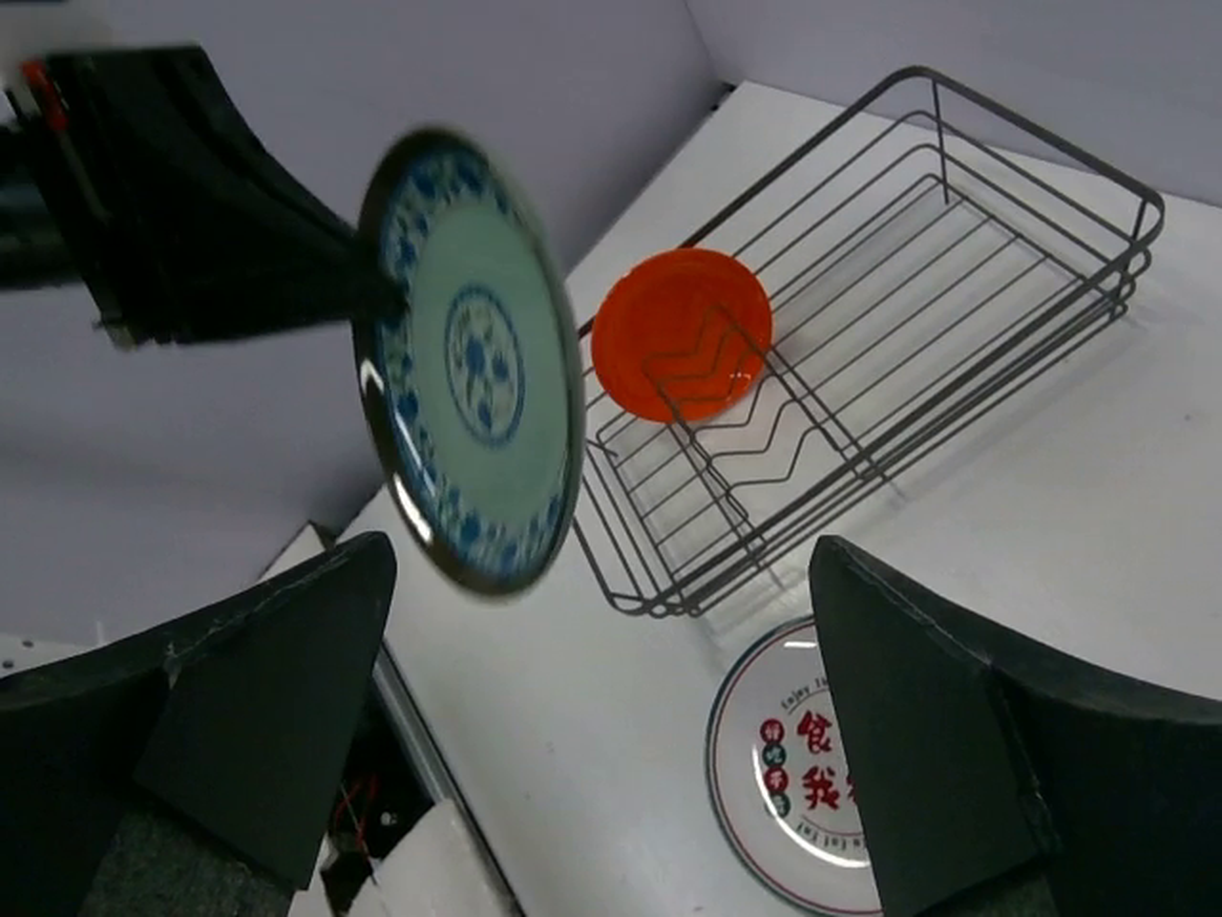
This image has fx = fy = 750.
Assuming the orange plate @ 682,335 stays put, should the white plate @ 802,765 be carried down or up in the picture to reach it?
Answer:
up
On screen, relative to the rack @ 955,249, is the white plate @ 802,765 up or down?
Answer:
down
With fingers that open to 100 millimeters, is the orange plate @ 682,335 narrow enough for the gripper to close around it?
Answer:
Nope
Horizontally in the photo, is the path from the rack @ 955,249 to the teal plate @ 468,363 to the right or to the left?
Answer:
left
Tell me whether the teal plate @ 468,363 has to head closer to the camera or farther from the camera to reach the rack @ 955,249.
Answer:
farther
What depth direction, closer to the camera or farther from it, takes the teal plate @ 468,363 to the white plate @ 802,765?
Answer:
farther
